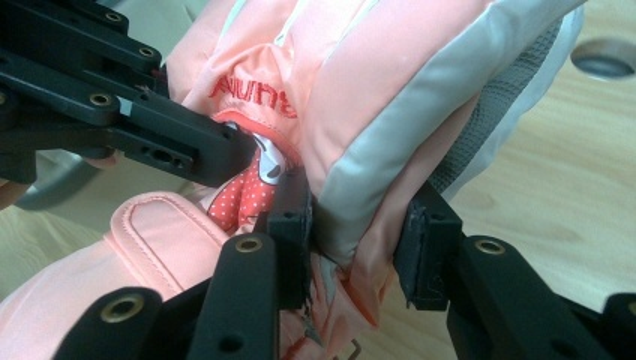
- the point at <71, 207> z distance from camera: 0.22 m.
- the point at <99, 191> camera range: 0.23 m.
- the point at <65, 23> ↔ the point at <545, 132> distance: 0.29 m.
